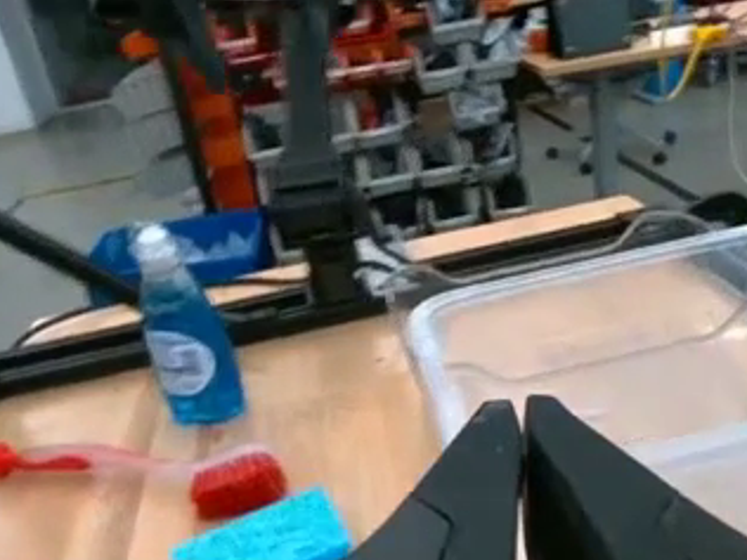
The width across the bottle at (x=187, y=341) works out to 58 mm.
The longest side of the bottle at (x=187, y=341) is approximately 168 mm.
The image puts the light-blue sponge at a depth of 473 mm.
